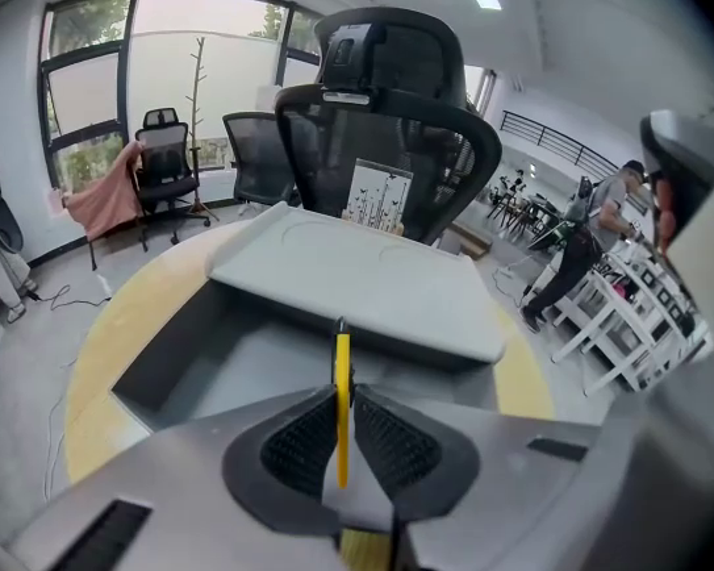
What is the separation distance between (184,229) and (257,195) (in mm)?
992

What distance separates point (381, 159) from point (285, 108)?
0.874ft

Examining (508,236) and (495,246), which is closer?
(495,246)

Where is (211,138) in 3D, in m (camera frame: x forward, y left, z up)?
(1.657, 1.659, 1.740)

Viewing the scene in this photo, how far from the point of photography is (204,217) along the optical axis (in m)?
1.584

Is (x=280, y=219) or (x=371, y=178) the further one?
(x=371, y=178)

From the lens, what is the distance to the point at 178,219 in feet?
5.184

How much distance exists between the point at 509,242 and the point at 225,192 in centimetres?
394.9

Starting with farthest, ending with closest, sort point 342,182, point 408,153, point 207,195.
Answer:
1. point 207,195
2. point 342,182
3. point 408,153

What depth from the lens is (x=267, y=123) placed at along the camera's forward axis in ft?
2.774

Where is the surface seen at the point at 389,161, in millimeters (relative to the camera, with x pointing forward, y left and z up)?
(360, -68, 247)

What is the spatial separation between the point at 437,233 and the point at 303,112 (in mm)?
405

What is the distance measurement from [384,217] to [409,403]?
0.287 meters

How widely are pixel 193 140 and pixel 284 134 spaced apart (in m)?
1.736

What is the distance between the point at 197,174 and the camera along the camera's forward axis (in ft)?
4.534

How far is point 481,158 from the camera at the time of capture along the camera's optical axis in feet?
0.887

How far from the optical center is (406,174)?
0.942 feet

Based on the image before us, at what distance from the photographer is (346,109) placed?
0.300m

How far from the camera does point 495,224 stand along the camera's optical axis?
3500mm

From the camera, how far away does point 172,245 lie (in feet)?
4.251

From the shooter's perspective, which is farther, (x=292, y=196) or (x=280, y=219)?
(x=292, y=196)

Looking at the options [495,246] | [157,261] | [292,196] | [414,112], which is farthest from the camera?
[495,246]

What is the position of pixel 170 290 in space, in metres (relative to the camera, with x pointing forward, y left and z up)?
(0.180, 0.222, -0.005)
